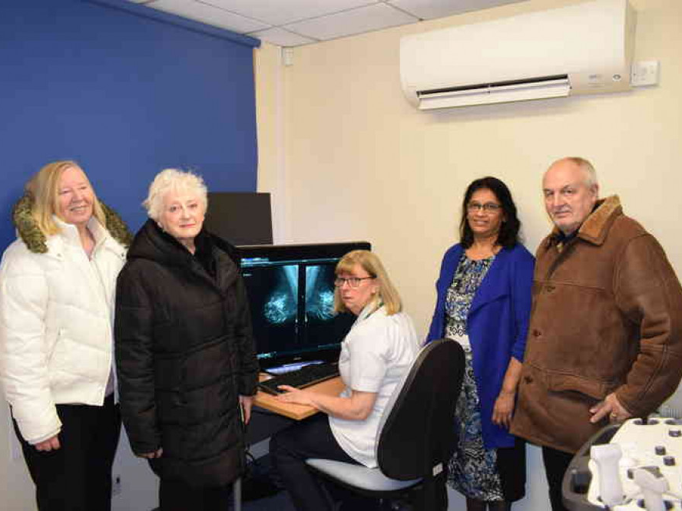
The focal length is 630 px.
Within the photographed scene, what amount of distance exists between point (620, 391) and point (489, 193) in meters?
0.93

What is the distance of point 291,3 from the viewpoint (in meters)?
2.63

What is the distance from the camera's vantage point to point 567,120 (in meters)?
2.61

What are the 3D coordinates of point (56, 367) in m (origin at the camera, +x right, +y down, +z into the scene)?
(-0.88, 0.34, 1.91)

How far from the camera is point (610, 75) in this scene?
2.34 m

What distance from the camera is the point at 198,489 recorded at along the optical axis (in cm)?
202

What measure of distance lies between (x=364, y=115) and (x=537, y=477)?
1.89m

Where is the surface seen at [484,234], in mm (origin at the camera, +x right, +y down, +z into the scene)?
(561, -83, 2476)

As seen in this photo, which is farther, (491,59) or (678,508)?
(491,59)

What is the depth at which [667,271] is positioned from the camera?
1822mm

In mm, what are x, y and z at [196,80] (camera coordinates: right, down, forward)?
(-700, -845, 3016)

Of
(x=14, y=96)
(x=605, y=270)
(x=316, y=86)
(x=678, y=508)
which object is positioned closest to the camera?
(x=678, y=508)

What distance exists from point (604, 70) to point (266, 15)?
4.75 feet

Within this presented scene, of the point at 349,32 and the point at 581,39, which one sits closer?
the point at 581,39

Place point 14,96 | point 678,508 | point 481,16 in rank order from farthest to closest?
1. point 481,16
2. point 14,96
3. point 678,508

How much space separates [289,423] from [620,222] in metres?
1.70

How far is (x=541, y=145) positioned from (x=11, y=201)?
212 cm

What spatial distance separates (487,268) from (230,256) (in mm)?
976

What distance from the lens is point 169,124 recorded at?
2897mm

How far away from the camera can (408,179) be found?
3089 mm

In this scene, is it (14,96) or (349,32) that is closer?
(14,96)

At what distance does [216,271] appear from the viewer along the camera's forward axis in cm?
204

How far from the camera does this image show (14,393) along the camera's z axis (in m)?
1.83
